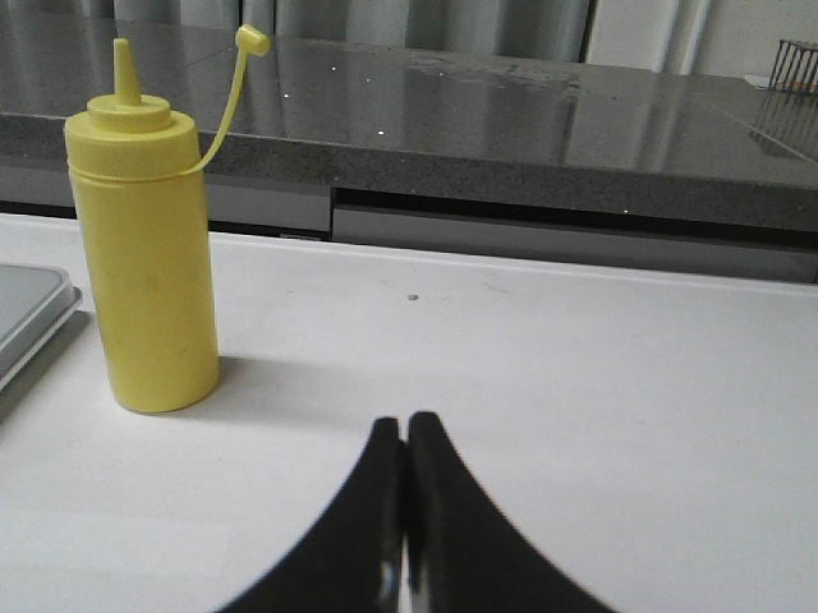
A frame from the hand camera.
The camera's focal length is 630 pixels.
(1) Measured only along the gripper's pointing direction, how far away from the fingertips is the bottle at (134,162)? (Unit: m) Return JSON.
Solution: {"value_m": 0.201}
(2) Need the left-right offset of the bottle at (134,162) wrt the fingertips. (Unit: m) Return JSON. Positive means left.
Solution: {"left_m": 0.131}
